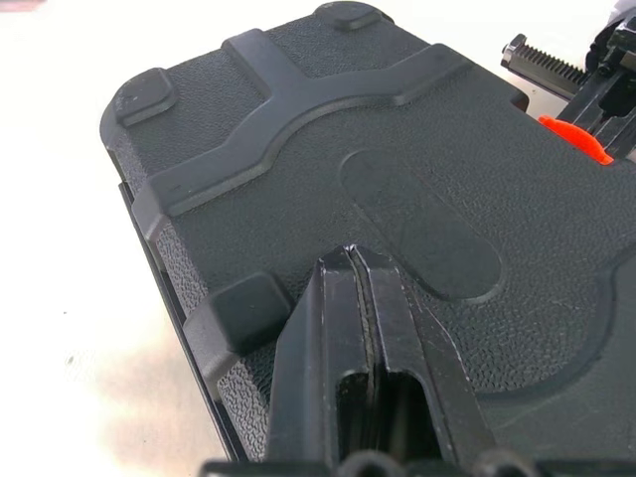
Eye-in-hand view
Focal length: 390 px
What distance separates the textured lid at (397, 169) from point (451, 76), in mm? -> 53mm
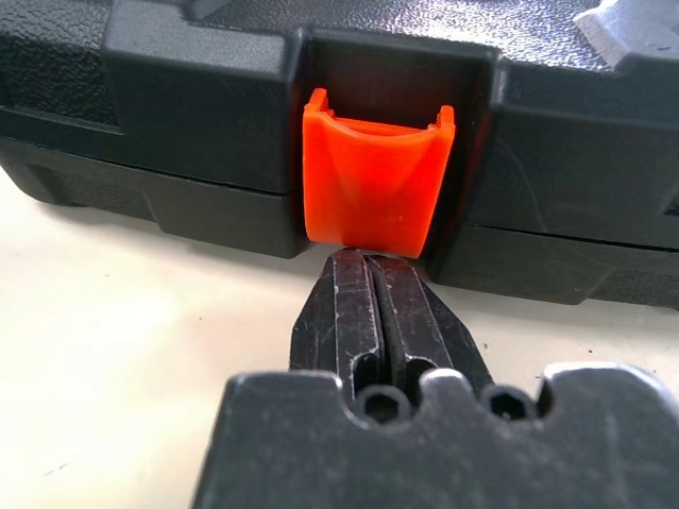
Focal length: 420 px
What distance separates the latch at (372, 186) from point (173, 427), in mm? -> 67mm
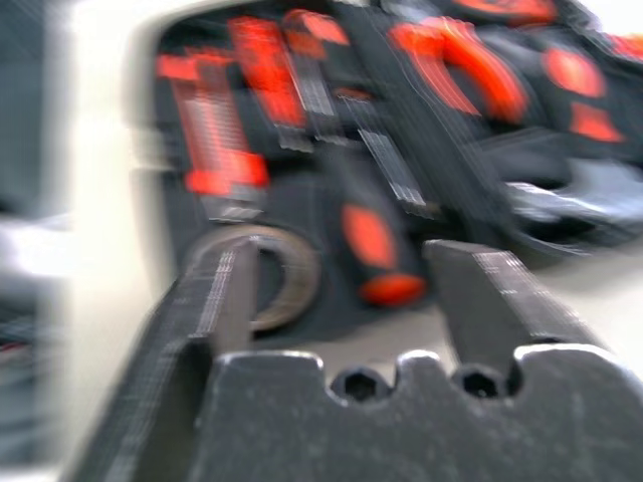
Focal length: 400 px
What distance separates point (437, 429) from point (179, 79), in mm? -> 244mm
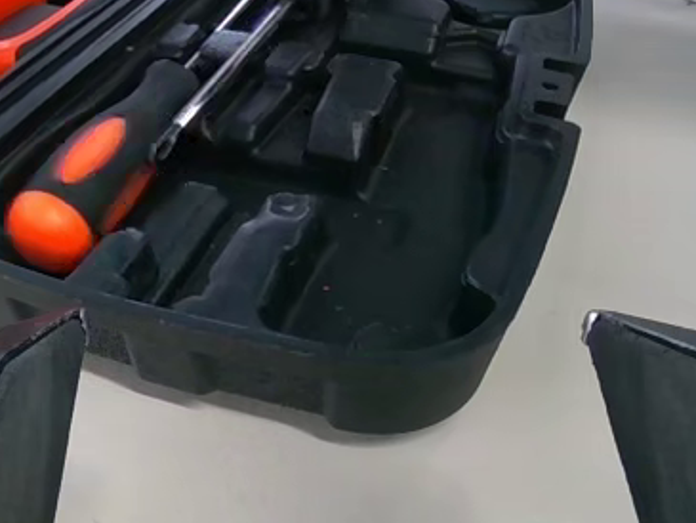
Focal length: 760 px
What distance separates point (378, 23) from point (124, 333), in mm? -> 155mm
